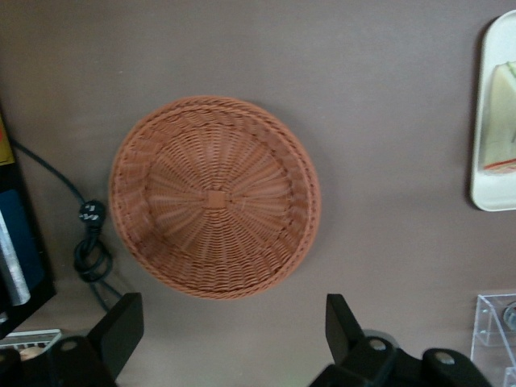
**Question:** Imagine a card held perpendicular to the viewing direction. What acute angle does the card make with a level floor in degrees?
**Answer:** Around 16 degrees

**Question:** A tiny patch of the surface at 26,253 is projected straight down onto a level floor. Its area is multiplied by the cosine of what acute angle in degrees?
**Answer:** Around 81 degrees

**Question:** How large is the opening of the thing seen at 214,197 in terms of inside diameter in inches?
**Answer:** Around 11 in

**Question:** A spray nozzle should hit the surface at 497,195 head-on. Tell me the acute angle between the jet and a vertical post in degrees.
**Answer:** Around 2 degrees

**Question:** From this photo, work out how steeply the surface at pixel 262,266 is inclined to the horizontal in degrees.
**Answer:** Around 56 degrees

